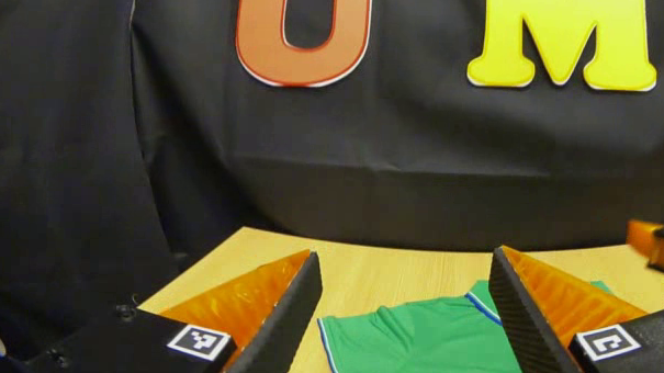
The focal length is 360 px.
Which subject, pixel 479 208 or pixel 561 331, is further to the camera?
pixel 479 208

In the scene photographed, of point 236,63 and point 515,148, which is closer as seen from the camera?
point 515,148

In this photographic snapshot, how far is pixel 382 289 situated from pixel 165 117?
56.9 centimetres

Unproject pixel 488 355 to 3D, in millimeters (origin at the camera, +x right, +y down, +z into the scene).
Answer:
(159, 233, 334)

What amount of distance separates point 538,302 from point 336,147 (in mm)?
517

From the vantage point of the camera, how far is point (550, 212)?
20.11 inches

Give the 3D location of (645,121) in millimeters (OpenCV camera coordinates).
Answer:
(496, -91, 387)

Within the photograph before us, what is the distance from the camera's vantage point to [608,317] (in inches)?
3.03

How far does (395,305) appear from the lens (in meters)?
0.47

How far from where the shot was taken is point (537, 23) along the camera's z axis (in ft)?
1.36

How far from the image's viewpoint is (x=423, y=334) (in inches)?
15.81

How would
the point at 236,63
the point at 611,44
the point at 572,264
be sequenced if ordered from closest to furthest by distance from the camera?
the point at 611,44, the point at 572,264, the point at 236,63

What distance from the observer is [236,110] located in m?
0.65

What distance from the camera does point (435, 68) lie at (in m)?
0.50

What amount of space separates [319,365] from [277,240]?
1.059 feet

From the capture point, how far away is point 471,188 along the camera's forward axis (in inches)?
21.21

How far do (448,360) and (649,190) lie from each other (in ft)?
1.54

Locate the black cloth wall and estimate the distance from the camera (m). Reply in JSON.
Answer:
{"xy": [415, 162], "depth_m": 0.556}
